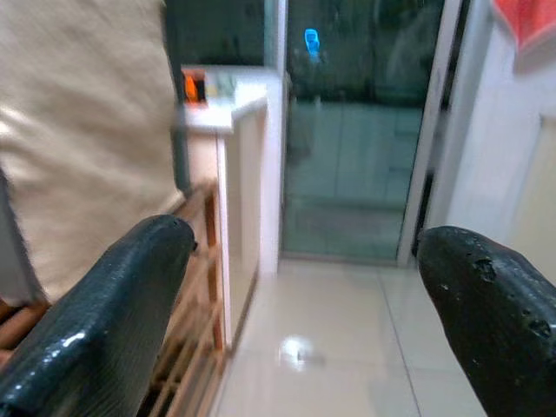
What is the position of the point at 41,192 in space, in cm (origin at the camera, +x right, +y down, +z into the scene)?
(-22.9, -1.4, 34.4)

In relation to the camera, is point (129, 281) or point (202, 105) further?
point (202, 105)

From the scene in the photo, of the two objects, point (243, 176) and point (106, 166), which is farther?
point (243, 176)

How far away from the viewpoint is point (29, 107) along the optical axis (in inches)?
12.85

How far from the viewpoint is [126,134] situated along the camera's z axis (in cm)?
46.7

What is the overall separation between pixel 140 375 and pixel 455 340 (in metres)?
0.068

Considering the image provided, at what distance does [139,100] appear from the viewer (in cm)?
48.9

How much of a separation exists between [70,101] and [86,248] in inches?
6.34

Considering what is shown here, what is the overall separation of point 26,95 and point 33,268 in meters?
0.165

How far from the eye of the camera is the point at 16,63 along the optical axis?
0.312 m

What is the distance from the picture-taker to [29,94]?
12.80 inches

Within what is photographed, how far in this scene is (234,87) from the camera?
114.9 cm

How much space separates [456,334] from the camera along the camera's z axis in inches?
3.17

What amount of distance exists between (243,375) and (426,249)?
1.043 m

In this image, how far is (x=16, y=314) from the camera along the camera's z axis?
391 mm

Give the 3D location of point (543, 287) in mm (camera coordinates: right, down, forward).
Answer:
(48, 15, 63)

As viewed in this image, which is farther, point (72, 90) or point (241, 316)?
point (241, 316)

